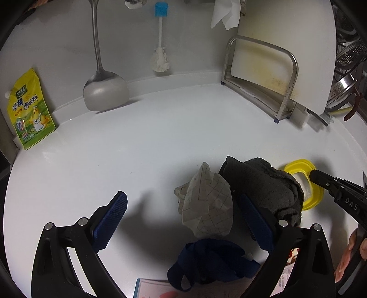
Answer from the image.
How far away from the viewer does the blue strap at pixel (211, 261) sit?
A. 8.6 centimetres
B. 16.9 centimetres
A

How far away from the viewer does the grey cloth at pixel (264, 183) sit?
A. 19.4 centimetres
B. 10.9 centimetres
B

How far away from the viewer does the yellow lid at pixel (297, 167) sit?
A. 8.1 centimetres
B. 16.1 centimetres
B

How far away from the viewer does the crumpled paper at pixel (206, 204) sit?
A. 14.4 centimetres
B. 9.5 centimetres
B

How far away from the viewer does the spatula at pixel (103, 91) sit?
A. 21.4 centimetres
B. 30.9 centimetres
A

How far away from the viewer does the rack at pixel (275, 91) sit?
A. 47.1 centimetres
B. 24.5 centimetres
B

